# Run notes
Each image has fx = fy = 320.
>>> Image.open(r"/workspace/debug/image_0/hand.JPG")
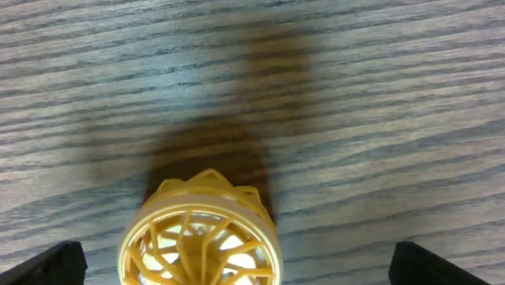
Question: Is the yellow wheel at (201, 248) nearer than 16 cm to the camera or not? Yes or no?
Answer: yes

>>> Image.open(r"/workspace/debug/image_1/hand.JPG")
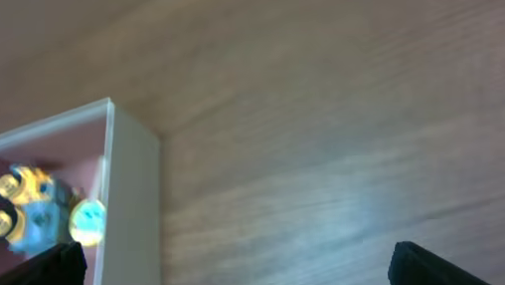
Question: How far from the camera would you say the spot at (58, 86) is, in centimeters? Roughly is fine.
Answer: 51

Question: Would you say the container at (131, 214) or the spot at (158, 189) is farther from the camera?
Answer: spot at (158, 189)

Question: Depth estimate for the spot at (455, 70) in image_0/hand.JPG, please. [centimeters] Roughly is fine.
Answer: 11

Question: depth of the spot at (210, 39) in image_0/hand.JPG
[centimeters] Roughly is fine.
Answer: 10

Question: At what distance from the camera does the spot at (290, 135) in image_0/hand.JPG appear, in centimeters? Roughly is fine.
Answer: 11

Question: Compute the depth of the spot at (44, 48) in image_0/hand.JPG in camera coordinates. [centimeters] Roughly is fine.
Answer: 10

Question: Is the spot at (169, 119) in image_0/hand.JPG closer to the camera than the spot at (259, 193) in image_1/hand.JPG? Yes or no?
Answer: yes

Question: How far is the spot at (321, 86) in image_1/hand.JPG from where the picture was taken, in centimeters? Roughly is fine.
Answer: 36

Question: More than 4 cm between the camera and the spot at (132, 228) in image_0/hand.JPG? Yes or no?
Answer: yes

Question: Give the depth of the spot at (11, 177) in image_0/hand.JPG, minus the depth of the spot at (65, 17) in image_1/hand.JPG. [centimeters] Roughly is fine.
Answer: -47

